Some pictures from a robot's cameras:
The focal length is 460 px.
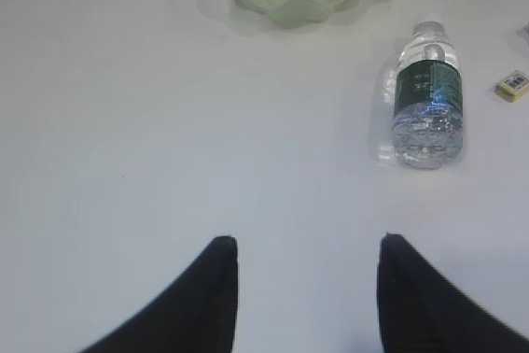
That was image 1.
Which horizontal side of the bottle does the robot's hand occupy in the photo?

Left.

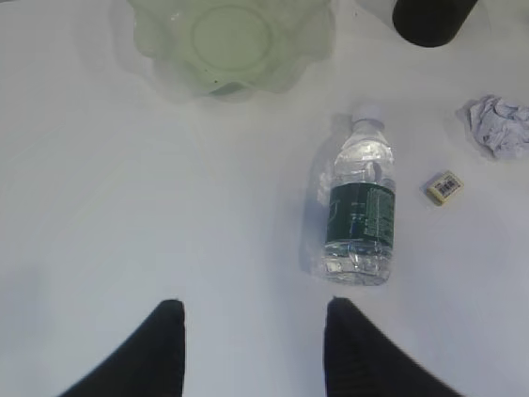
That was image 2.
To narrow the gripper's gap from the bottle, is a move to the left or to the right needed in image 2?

Right.

